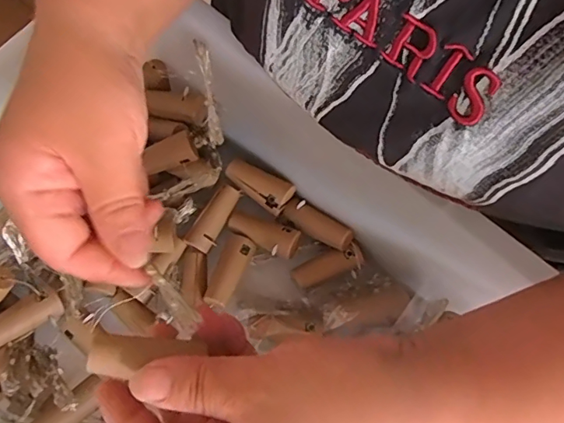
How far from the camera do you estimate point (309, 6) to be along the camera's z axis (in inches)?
7.93

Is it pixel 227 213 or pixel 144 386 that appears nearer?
pixel 144 386

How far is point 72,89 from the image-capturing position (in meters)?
0.20

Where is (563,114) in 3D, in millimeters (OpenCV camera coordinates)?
(95, -33, 166)

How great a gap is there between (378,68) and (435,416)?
13.3 cm

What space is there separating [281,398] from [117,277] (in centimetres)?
9.0

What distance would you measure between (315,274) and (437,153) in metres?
0.16

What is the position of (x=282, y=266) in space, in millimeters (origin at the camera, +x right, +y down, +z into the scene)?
(0, 40, 356)

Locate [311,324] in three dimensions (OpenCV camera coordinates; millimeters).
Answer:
(19, 75, 320)

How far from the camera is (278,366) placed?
177mm

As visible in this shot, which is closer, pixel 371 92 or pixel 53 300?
pixel 371 92

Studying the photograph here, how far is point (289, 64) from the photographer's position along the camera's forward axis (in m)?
0.23

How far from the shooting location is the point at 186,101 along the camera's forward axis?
332 mm

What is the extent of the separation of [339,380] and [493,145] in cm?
10.5

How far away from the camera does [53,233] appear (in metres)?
0.20

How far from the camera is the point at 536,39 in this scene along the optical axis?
16.2 centimetres

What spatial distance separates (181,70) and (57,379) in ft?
0.67

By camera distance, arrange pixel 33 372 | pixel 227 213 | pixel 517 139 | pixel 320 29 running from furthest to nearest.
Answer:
pixel 227 213, pixel 33 372, pixel 320 29, pixel 517 139

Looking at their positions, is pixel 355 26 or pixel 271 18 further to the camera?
pixel 271 18

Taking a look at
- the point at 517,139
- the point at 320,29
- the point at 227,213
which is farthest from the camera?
the point at 227,213

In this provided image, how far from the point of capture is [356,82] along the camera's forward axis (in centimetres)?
21.3

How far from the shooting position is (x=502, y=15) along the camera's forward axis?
0.538ft
